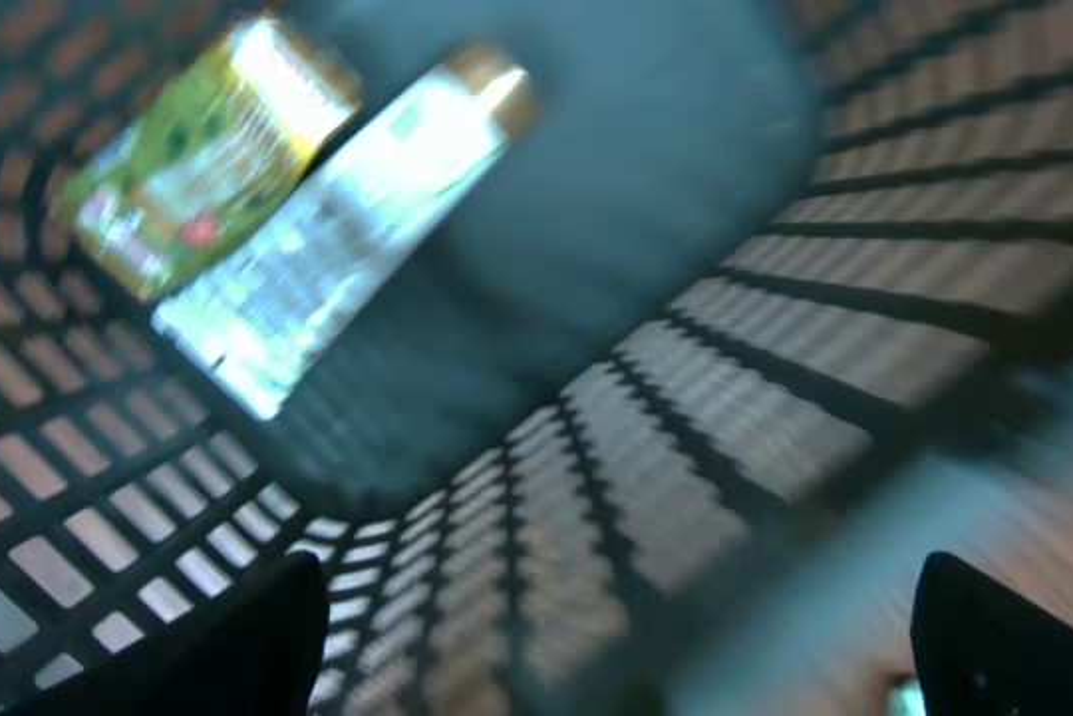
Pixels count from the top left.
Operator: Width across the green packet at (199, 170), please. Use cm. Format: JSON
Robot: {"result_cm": 6.9}
